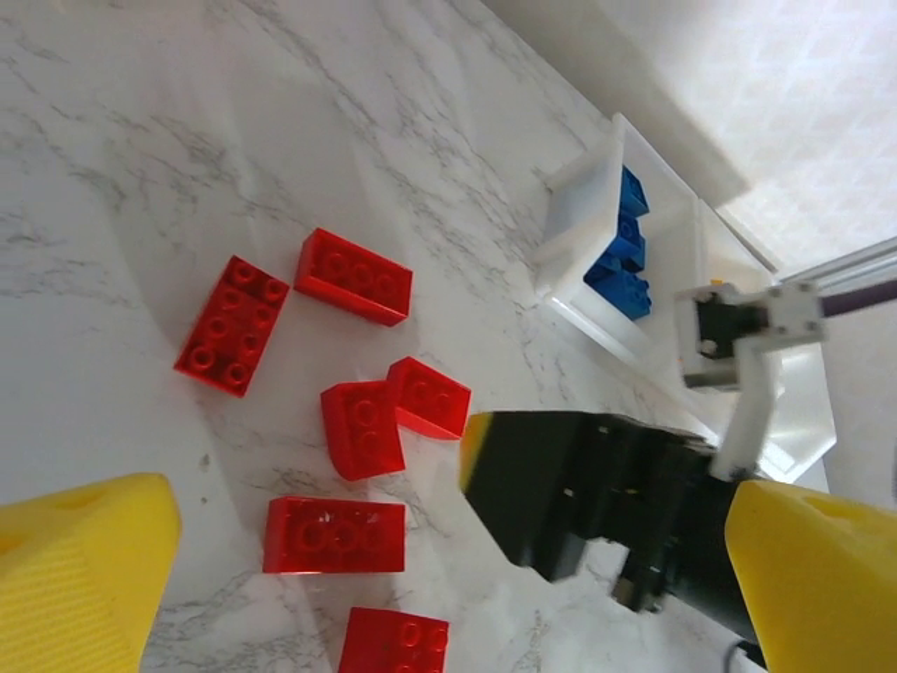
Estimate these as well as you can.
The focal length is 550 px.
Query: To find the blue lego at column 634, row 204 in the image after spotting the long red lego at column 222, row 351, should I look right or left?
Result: right
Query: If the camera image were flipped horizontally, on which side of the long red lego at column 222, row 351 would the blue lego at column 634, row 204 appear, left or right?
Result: left
